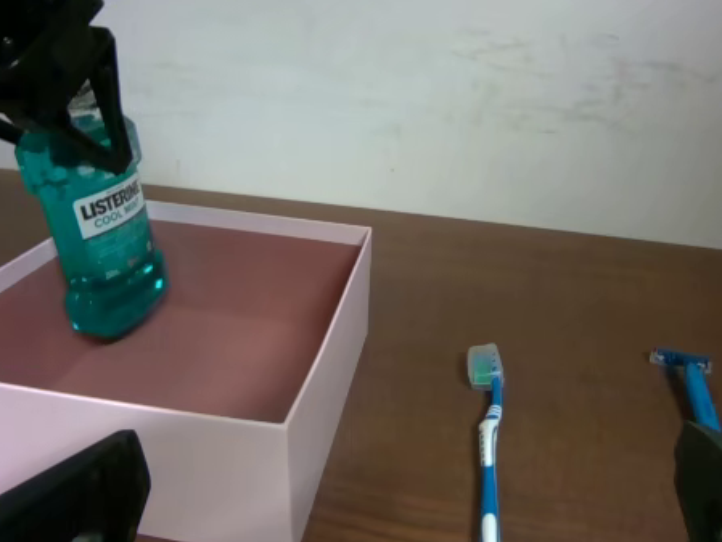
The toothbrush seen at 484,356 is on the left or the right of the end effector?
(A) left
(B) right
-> (B)
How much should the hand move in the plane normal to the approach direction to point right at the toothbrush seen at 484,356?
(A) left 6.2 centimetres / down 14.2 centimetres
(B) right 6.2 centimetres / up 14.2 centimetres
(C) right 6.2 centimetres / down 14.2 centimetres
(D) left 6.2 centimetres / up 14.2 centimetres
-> (C)
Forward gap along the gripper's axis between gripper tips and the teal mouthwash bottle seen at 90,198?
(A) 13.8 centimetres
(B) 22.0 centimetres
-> (B)
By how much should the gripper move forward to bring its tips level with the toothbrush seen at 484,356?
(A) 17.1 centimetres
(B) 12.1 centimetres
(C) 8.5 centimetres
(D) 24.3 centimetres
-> (D)
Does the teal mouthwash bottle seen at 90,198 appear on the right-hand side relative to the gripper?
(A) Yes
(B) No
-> (B)
